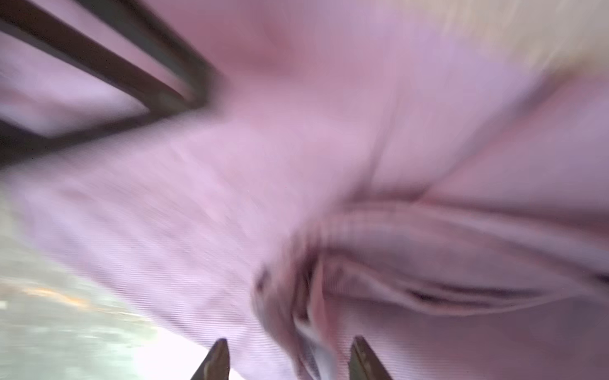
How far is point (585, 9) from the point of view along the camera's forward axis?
19.5cm

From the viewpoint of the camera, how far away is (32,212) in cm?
20.8

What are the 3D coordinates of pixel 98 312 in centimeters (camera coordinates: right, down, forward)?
(-14.8, 8.2, 18.8)

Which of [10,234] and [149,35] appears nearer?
[149,35]

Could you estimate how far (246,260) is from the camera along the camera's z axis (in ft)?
0.603

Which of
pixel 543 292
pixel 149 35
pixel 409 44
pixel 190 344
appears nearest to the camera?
pixel 149 35

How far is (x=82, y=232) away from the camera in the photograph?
20.1 cm

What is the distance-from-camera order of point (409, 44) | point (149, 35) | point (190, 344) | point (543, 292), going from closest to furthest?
1. point (149, 35)
2. point (543, 292)
3. point (190, 344)
4. point (409, 44)

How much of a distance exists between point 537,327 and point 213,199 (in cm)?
19.8

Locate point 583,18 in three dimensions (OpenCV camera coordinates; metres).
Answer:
(0.177, -0.102, 0.194)

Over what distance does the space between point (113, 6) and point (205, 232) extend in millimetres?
141

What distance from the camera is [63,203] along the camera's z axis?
207 millimetres

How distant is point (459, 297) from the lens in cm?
15.4

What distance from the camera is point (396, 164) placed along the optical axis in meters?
0.186

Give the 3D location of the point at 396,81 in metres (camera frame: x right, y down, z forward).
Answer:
(0.062, -0.069, 0.198)

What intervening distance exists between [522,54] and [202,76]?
0.673ft

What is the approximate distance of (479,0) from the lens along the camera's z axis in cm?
20.4

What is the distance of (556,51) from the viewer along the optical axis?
191mm

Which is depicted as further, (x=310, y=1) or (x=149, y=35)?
(x=310, y=1)

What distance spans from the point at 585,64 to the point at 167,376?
32.3cm

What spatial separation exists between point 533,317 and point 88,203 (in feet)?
0.965

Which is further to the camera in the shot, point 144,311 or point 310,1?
point 310,1

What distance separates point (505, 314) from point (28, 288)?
318 millimetres
